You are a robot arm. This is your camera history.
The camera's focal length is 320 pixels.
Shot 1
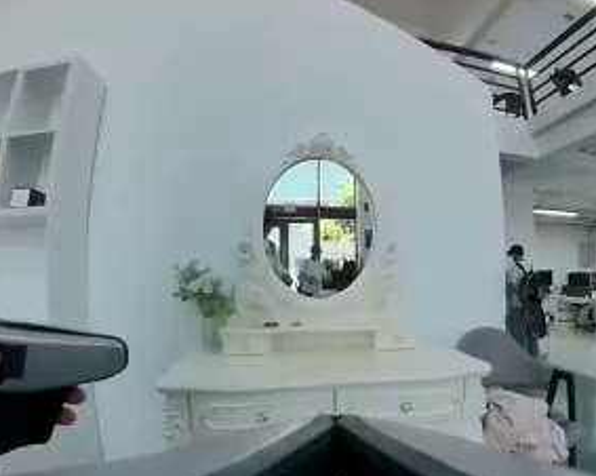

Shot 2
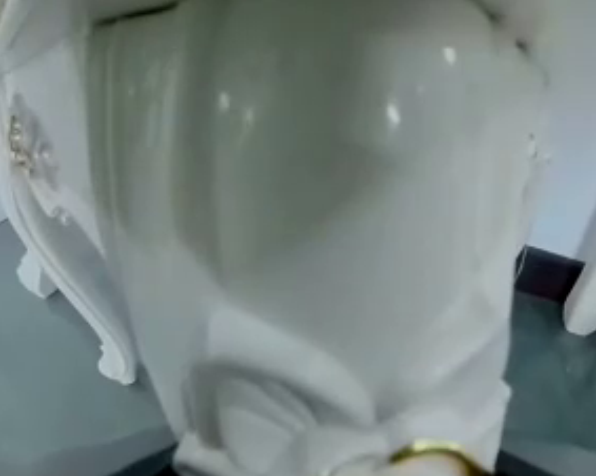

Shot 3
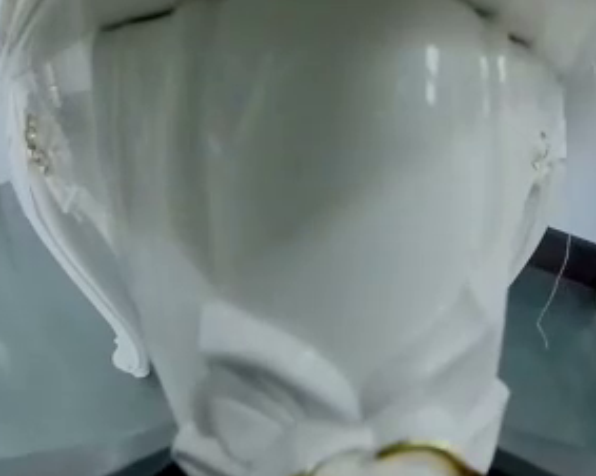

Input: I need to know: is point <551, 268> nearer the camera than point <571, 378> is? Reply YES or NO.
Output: NO
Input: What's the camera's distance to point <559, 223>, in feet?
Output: 1.8 feet
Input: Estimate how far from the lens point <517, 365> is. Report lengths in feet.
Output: 1.4 feet
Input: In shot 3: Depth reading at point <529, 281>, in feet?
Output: 1.9 feet
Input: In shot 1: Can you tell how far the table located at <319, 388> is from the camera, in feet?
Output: 2.6 feet
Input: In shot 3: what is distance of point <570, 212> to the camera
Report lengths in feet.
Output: 1.7 feet
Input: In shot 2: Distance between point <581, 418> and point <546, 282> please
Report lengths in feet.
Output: 0.9 feet
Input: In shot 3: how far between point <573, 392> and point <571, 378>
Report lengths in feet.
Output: 0.1 feet
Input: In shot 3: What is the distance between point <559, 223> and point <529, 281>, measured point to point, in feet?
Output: 0.5 feet
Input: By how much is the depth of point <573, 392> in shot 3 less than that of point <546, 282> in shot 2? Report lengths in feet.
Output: 0.4 feet
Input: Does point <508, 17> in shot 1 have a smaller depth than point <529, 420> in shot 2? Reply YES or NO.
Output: NO
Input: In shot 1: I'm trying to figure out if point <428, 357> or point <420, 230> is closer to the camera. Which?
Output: point <428, 357>
